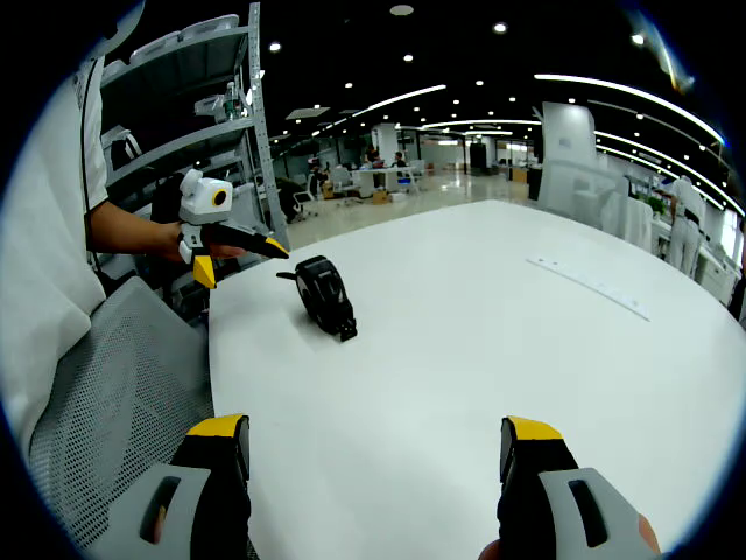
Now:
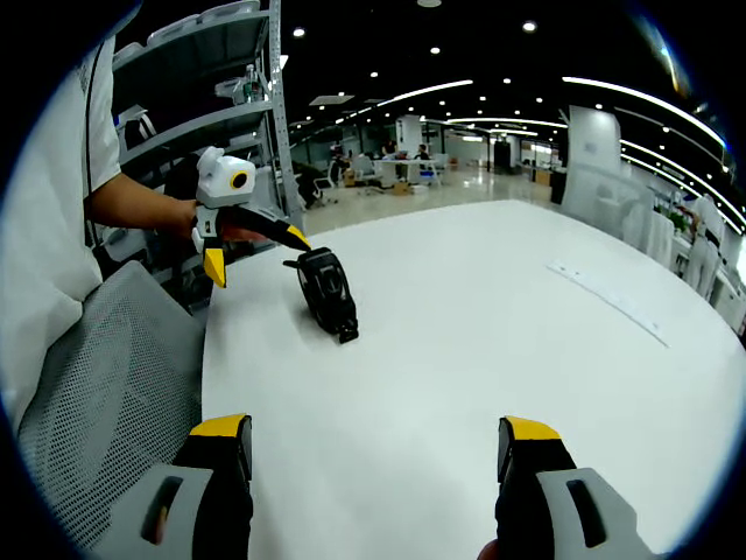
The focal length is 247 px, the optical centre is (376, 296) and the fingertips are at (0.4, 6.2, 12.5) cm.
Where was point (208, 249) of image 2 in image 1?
[197, 256]
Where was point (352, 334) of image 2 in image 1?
[352, 332]
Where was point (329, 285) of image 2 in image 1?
[328, 288]
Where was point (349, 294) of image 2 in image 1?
[345, 297]
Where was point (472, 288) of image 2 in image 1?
[459, 284]
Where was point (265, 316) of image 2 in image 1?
[265, 322]
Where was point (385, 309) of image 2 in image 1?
[379, 312]
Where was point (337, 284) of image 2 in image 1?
[335, 287]
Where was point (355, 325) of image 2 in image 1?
[354, 324]
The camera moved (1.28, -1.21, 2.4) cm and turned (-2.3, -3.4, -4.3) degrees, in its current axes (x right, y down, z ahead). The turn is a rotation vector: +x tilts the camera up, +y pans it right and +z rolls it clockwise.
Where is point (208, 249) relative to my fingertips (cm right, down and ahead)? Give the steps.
Match in image 1: (197, 256)
Lens distortion: too large to triangulate
Depth by eye: about 24.0 cm
Right of the camera: about -19.9 cm
Down from the camera: about -5.6 cm
From the fingertips = (right, down, depth) - fingertips = (-19.9, -5.6, 24.0) - (0.4, 6.2, 12.5) = (-20.3, -11.8, 11.5) cm
Between the fingers? no
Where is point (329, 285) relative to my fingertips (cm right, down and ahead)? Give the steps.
Match in image 1: (328, 288)
Lens distortion: small
Corrected for the turn = (328, 288) rotated by (2.3, 3.4, 4.3) degrees = (344, 275)
Shift in x = 344 - 329 = 15 px
Pixels from centre = 344 - 376 = -32 px
Depth = (focal length * move right - pixels from centre * move ahead) / shift = (247 * 1.28 - (-32) * 2.4) / 15 = (316.16 - (-76.8)) / 15 = 392.96 / 15 = 26.2 cm
Right of the camera = (x - centre x) * depth / focal length = (329 - 376) * 26.2 / 247 = -5.0 cm
Down from the camera = (y - centre y) * depth / focal length = (285 - 296) * 26.2 / 247 = -1.2 cm
From the fingertips = (right, down, depth) - fingertips = (-5.0, -1.2, 26.2) - (0.4, 6.2, 12.5) = (-5.4, -7.4, 13.7) cm
Between the fingers? no
